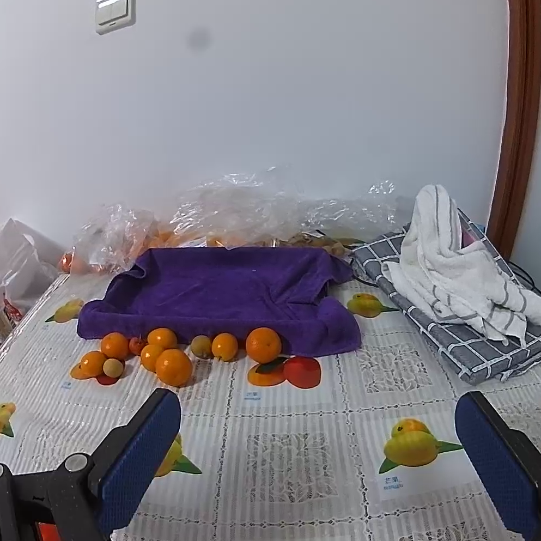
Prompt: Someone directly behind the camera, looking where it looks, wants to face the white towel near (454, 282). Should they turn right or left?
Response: right

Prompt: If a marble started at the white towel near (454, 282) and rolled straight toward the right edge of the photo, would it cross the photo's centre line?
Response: no

